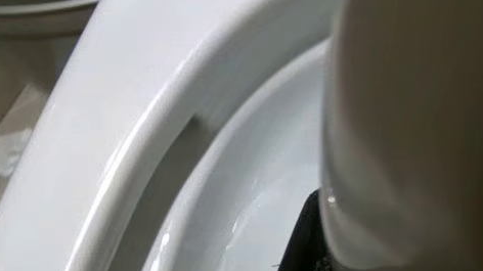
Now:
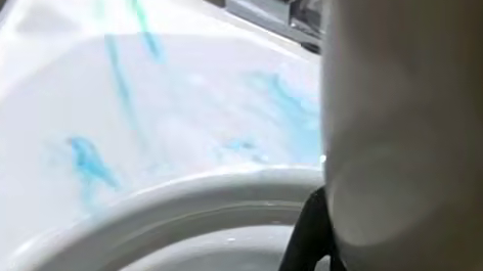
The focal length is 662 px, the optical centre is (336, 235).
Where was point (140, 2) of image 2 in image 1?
out of view
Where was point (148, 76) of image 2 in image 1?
out of view
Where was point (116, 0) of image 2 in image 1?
out of view
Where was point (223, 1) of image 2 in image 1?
out of view
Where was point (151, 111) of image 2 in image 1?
out of view
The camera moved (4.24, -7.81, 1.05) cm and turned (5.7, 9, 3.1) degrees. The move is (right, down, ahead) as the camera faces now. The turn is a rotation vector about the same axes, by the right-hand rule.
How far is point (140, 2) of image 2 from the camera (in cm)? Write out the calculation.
Same point in image 1: out of view, so can't triangulate
Estimated depth ≈ 28.0 cm
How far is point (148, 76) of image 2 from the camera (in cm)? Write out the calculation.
Same point in image 1: out of view, so can't triangulate
Estimated depth ≈ 27.4 cm
